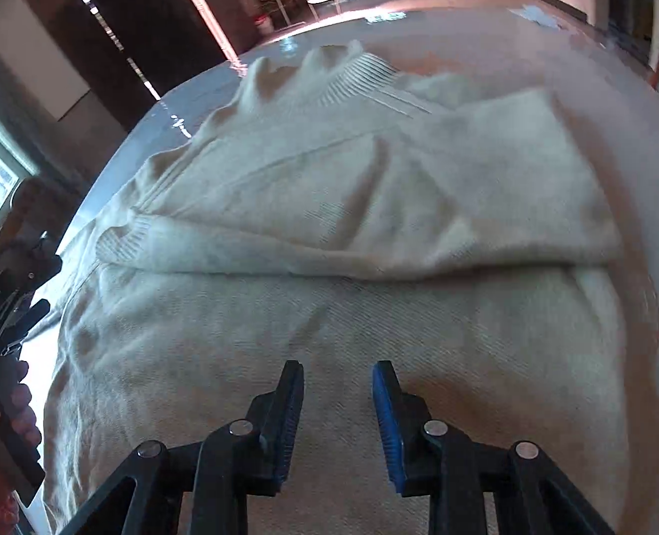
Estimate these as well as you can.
Prompt: Is the folded sleeve seen at x=394, y=218 in excess of 80mm from the lens? Reply YES or NO.
Response: YES

Prompt: which one is more distant the surface at x=546, y=78 or the surface at x=151, y=404
Response: the surface at x=546, y=78

Prompt: So how far away from us is the surface at x=485, y=61 in this picture? Roughly is fine.
Response: 267mm

